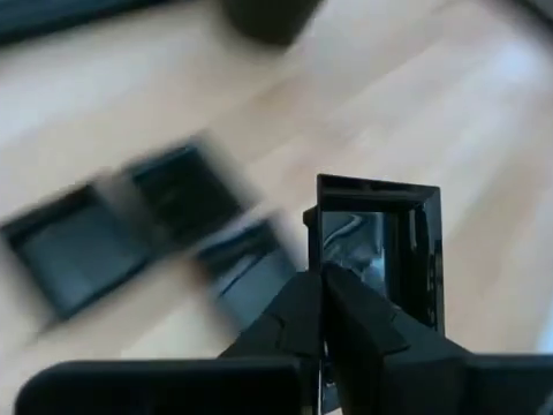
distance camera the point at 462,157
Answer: About 349 mm
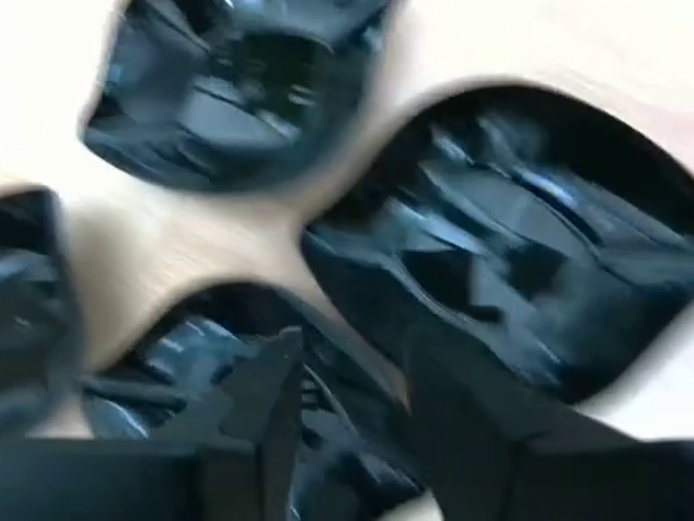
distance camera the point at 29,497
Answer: About 33 mm
